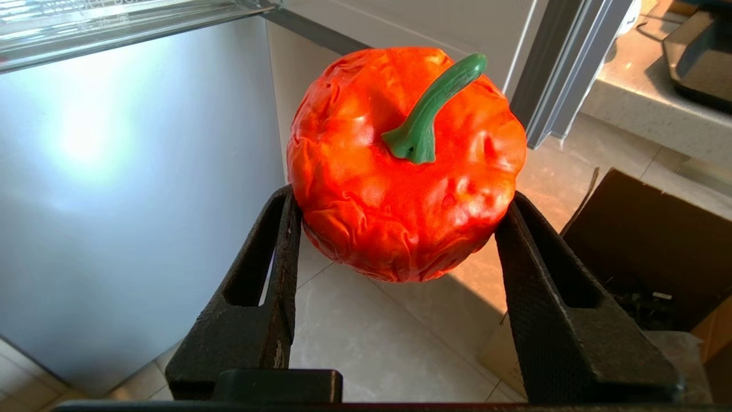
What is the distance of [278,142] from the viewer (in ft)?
3.056

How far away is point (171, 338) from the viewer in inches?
39.04

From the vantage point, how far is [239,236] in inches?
39.17

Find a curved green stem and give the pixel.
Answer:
(418, 132)

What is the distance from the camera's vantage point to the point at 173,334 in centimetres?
98.4

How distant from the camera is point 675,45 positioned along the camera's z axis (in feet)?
1.663

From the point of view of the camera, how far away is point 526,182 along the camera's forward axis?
150.3 cm

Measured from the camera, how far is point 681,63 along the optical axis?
48.6 cm
